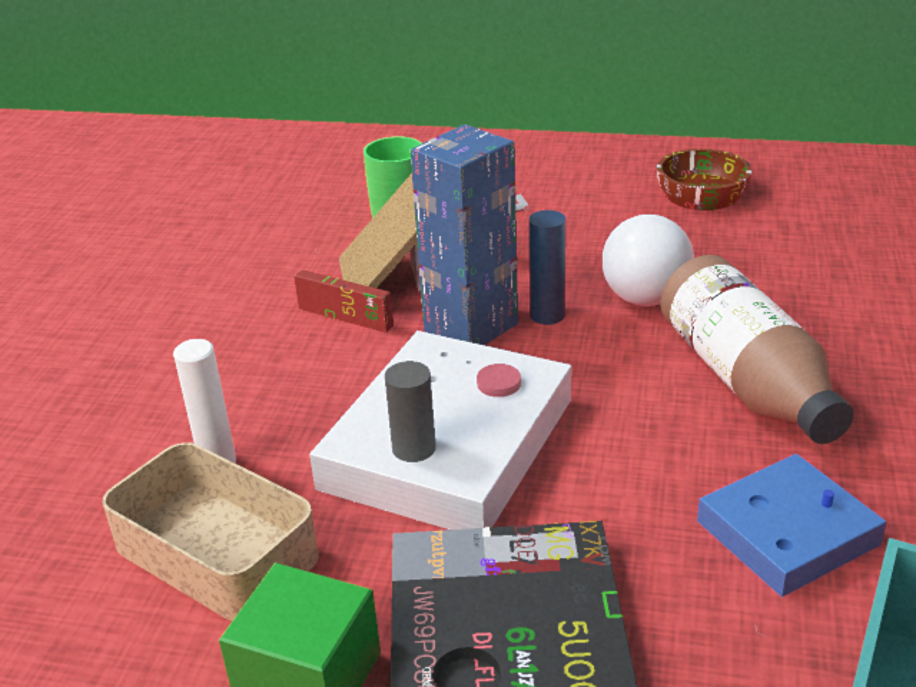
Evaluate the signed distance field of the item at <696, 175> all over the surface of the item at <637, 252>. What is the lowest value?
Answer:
111 mm.
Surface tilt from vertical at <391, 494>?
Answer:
0 deg.
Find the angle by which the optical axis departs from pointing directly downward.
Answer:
56 deg.
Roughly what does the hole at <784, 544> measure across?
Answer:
9 mm.
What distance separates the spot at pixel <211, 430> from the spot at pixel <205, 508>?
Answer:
47 mm.
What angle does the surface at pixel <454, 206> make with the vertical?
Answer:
0 deg.
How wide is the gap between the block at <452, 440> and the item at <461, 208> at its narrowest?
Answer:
22 mm.
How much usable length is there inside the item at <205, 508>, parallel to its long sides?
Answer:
108 mm.
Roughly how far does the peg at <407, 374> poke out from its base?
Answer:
54 mm.
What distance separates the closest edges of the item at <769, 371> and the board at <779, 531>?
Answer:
13 mm.
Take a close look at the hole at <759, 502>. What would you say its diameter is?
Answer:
11 mm.
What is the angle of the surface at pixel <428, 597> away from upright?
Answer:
90 deg.
